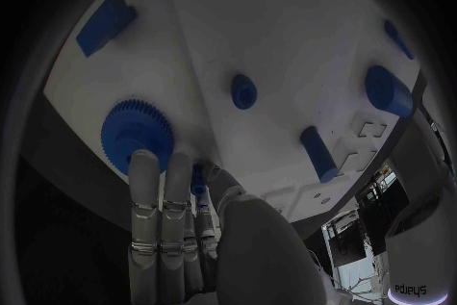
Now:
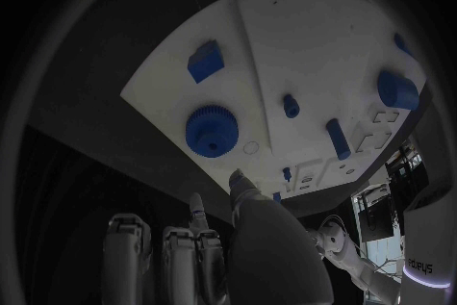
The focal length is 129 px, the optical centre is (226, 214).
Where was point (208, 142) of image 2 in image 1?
[124, 155]
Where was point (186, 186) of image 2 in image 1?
[128, 214]
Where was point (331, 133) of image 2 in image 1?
[308, 147]
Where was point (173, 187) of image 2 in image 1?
[114, 213]
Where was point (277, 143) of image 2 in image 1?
[230, 161]
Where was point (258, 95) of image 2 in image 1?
[196, 84]
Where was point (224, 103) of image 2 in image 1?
[149, 98]
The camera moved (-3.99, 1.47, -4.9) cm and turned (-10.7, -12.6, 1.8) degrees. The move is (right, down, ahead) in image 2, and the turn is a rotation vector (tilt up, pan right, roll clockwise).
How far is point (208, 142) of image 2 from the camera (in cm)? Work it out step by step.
In image 1: (124, 155)
Lens distortion: too large to triangulate
Estimated depth: about 13.0 cm
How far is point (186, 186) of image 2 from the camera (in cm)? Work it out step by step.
In image 1: (128, 214)
Lens distortion: too large to triangulate
Estimated depth: about 26.0 cm
